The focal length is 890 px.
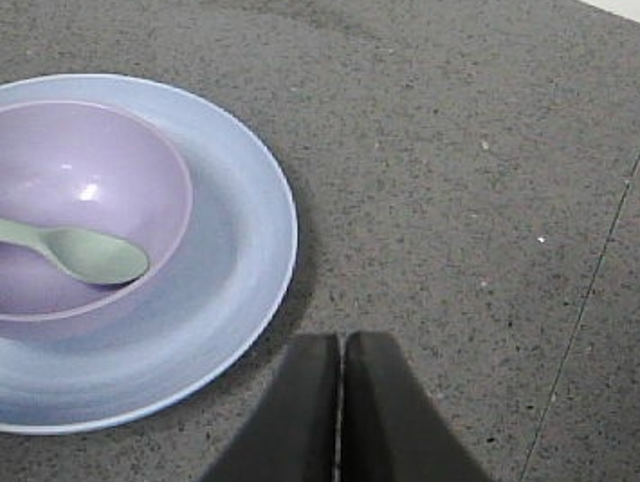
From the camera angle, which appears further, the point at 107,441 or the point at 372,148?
the point at 372,148

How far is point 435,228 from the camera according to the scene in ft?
1.67

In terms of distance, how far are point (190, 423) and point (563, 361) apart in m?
0.19

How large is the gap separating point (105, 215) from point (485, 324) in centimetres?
20.6

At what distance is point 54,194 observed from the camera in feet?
1.55

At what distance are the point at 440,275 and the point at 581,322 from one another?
3.06 inches

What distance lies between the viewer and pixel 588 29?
2.106ft

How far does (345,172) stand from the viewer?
0.53 m

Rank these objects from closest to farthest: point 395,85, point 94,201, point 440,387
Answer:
point 440,387
point 94,201
point 395,85

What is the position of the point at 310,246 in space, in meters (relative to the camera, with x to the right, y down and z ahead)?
(-0.005, 0.003, 0.491)

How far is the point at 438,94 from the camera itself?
580 mm

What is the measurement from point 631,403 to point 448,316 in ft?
0.33

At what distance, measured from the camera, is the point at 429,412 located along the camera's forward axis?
0.10m

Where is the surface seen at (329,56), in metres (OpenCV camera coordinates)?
(0.006, -0.123, 0.593)

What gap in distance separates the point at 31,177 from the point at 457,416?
247 mm

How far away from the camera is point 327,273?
481 mm

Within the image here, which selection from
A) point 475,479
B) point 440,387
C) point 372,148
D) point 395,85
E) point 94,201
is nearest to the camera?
point 475,479

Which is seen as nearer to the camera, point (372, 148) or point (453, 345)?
point (453, 345)

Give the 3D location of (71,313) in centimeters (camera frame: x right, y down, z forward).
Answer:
(-10.4, 3.0, 38.3)

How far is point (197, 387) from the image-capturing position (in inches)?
15.72

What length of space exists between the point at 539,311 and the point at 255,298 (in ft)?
0.50

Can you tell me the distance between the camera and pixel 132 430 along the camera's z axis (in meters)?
0.41

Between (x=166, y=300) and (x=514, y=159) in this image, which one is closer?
(x=166, y=300)
